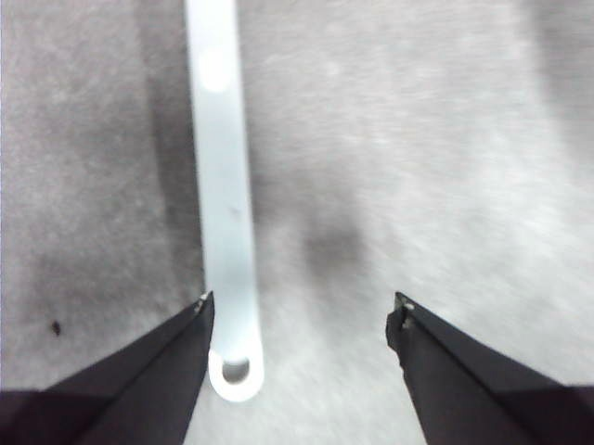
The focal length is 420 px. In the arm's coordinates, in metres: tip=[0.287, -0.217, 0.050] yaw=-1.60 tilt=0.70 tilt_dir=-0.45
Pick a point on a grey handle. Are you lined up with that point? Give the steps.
Grey handle: pixel (224, 184)
Spot straight below the gripper: (271, 315)
Gap right in the image ≈ -0.022 m
Gap up in the image ≈ 0.050 m
Image right, in the arm's axes = (cos(yaw), sin(yaw)) = (cos(-1.60), sin(-1.60)) = (-0.029, -1.000)
Image up, in the arm's axes = (-sin(yaw), cos(yaw)) = (1.000, -0.029)
Move = gap right × image right + gap up × image up = -0.022 × (-0.029, -1.000) + 0.050 × (1.000, -0.029) = (0.051, 0.021) m
New position = tip + move = (0.287, -0.217) + (0.051, 0.021) = (0.338, -0.196) m
Length of the move = √(0.051² + 0.021²) = 0.055 m
Lined up (within 0.02 m)? 0.055 ≥ 0.02, so no
